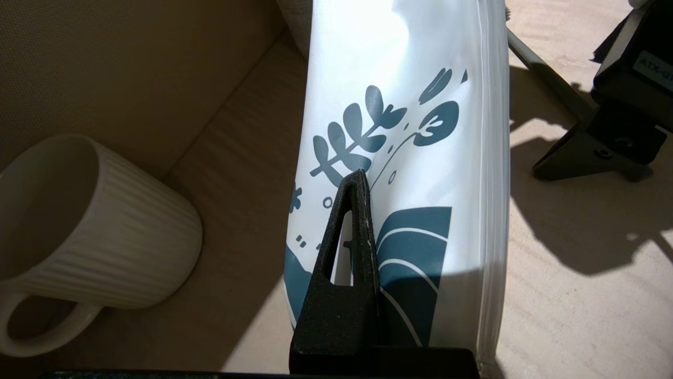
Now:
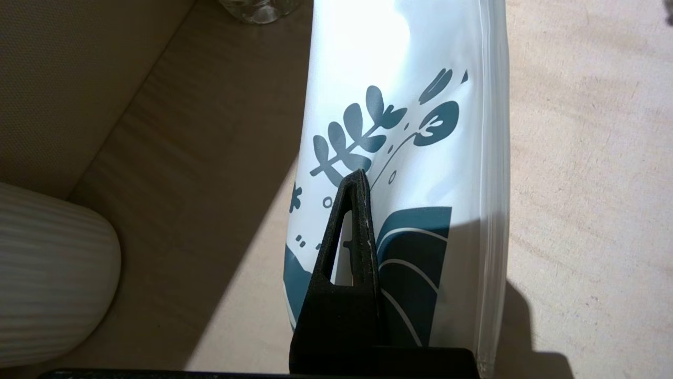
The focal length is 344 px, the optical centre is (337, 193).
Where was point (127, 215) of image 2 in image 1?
[207, 203]
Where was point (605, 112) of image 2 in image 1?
hidden
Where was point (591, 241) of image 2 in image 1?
[574, 249]
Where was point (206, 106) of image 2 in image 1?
[278, 124]
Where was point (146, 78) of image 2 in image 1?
[228, 98]
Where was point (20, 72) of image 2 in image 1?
[151, 87]
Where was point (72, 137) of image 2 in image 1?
[170, 138]
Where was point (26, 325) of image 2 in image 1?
[143, 272]
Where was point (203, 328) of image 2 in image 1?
[267, 294]
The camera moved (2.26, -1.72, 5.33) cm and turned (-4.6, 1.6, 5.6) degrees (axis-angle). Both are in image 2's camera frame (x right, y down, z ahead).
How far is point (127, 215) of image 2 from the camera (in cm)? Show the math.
Match in image 1: (207, 203)
Lens distortion: small
Without the rotation = (207, 203) rotated by (4.6, -1.6, -5.6) degrees = (196, 189)
Shift in x = 196 - 127 = 69 px
Pixels from centre = 196 - 337 = -141 px
Depth = (focal length * move right - pixels from centre * move ahead) / shift = (344 * 2.26 - (-141) * 5.33) / 69 = (777.44 - (-751.53)) / 69 = 1528.97 / 69 = 22.2 cm
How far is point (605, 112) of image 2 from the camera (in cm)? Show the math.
Match in image 1: hidden, so can't triangulate
Depth by eye ~ 15.8 cm
